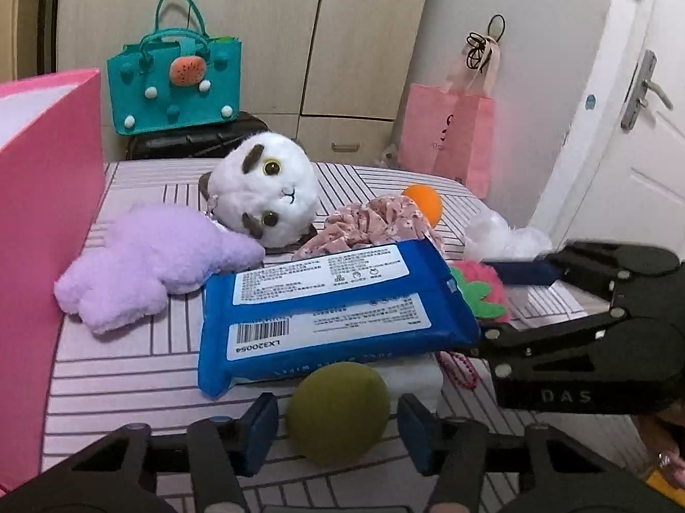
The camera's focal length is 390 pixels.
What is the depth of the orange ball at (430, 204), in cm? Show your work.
Physical size: about 3.7 cm
Opposite edges: (412, 184), (441, 217)
Size in the image = sqrt((441 - 412)^2 + (217 - 184)^2) = 44 px
Distance = focal length * physical size / size in the image = 390 * 3.7 / 44 = 32.8 cm
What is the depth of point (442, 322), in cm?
16.6
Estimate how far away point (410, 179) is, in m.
0.412
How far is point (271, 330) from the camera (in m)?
0.172
